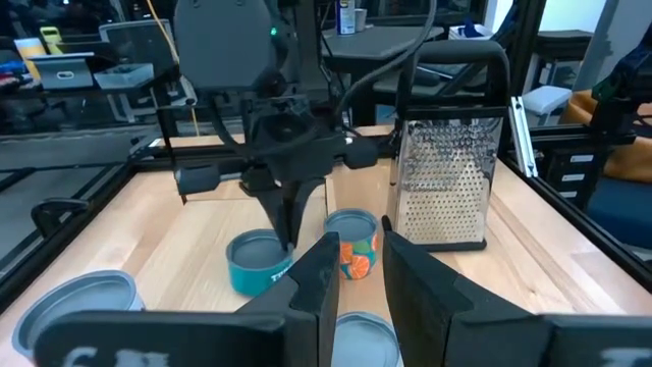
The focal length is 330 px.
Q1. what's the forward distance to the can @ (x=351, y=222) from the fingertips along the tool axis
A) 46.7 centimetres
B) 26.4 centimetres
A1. B

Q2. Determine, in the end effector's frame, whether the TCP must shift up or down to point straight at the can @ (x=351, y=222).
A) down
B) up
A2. A

